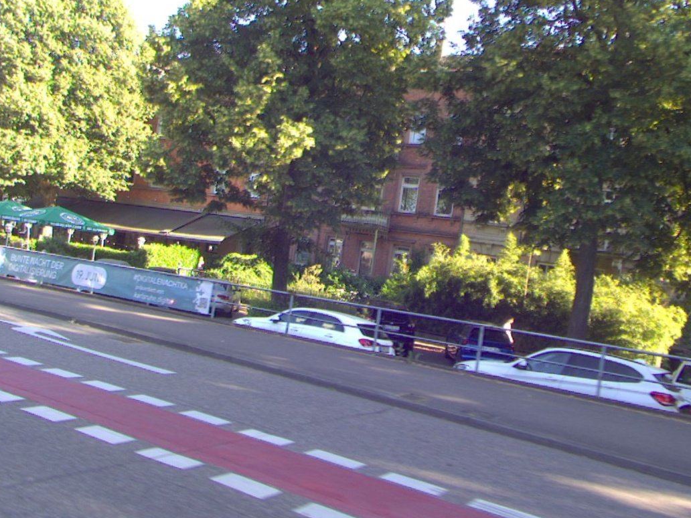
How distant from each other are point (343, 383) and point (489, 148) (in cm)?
1147

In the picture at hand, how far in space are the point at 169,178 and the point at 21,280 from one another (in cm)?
489

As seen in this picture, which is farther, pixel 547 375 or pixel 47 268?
pixel 47 268

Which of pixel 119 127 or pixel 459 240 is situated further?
pixel 119 127

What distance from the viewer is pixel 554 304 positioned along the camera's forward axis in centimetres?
2519

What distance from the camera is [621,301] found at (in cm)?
2532

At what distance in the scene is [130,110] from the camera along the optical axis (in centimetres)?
4214

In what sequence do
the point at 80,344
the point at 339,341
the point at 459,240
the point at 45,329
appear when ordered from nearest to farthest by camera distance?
the point at 80,344 < the point at 45,329 < the point at 339,341 < the point at 459,240

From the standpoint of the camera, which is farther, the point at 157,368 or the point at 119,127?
the point at 119,127

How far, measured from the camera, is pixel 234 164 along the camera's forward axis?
18.3 m

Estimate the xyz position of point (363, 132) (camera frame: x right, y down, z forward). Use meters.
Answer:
(0.49, -3.39, 18.51)

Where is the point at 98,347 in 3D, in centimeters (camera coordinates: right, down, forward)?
(-370, 129, 986)

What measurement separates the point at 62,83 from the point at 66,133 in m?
2.77

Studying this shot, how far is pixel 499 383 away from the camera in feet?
35.0

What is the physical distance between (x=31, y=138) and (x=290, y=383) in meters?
34.2

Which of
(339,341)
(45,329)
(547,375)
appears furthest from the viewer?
(339,341)

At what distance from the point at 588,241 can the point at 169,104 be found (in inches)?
531

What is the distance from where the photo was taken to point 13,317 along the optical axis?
1202cm

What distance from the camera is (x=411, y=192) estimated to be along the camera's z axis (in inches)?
1444

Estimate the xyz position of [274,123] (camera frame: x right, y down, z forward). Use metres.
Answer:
(-2.04, -3.71, 18.90)

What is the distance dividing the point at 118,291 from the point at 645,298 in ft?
59.6

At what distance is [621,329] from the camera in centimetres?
2346

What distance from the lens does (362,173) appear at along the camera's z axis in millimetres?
19649
